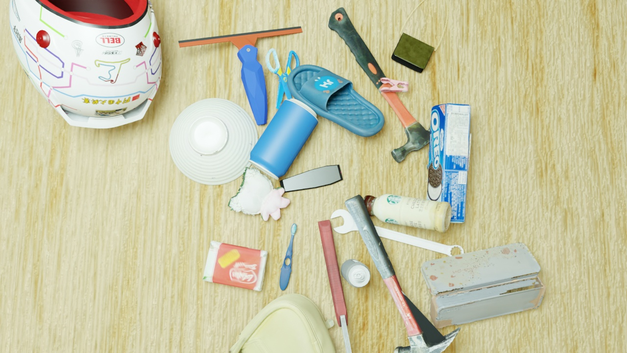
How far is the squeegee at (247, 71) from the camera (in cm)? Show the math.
Endpoints: (178, 42), (301, 30)
True size ≈ 24.5 cm
Apparent size = sqrt((301 - 178)^2 + (42 - 30)^2) = 124 px
Focal length ≈ 450 px
Depth = focal length * true size / apparent size = 450 * 24.5 / 124 = 88.9 cm
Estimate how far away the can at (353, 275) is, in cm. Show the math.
Endpoints: (341, 273), (370, 273)
True size ≈ 5.4 cm
Apparent size = 370 - 341 = 29 px
Depth = focal length * true size / apparent size = 450 * 5.4 / 29 = 83.8 cm
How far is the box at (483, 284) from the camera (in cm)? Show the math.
Endpoints: (429, 292), (540, 268)
True size ≈ 22.0 cm
Apparent size = sqrt((540 - 429)^2 + (292 - 268)^2) = 114 px
Depth = focal length * true size / apparent size = 450 * 22.0 / 114 = 86.8 cm
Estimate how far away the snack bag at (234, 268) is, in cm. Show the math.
Endpoints: (206, 260), (264, 271)
True size ≈ 11.4 cm
Apparent size = sqrt((264 - 206)^2 + (271 - 260)^2) = 59 px
Depth = focal length * true size / apparent size = 450 * 11.4 / 59 = 86.9 cm
